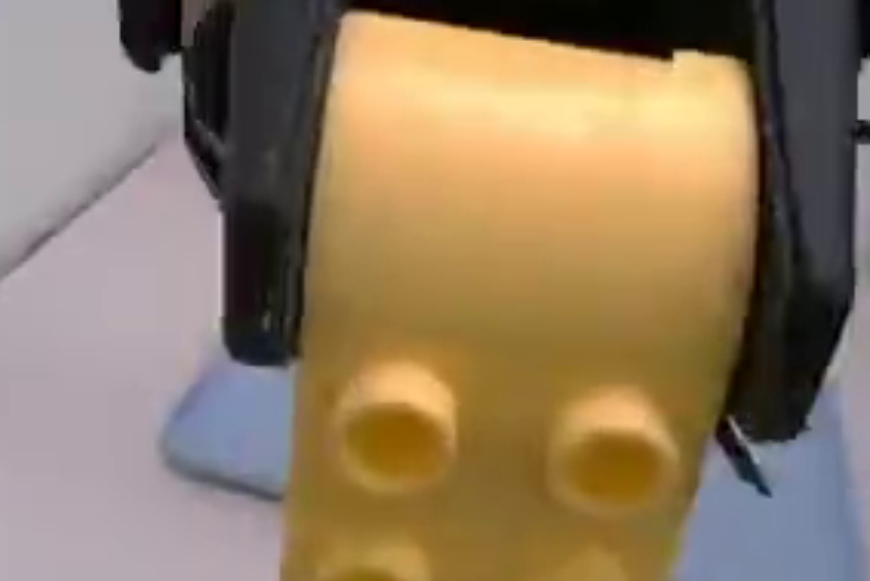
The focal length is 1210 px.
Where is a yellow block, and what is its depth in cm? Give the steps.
Location: (533, 207)
Edge pixels: (307, 319), (731, 372)
Apparent size = sqrt((731 - 307)**2 + (372 - 319)**2) = 427 px
True size ~ 3.0 cm
Depth = focal length * true size / apparent size = 1210 * 3.0 / 427 = 8.5 cm
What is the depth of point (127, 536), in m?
0.61
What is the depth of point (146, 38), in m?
0.16
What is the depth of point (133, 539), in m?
0.60
